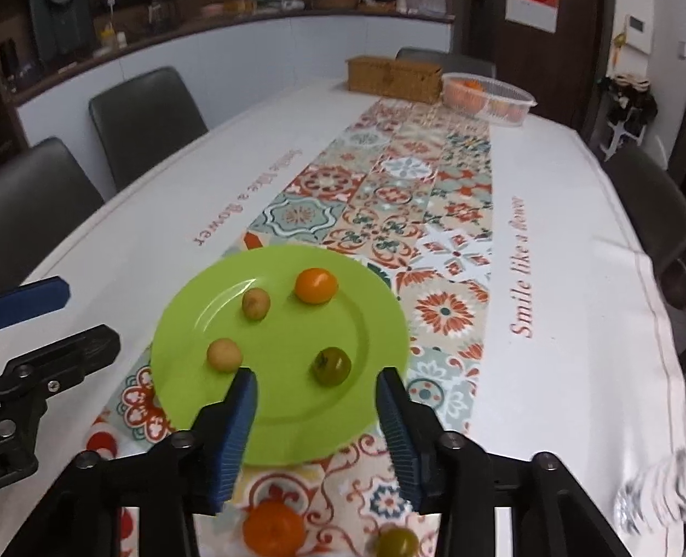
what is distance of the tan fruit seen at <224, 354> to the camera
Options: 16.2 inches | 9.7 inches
9.7 inches
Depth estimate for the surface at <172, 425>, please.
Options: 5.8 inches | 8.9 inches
8.9 inches
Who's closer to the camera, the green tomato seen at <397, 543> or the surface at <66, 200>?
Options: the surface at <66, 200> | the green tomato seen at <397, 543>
the green tomato seen at <397, 543>
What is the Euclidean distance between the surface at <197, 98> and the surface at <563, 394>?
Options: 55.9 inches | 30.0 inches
55.9 inches
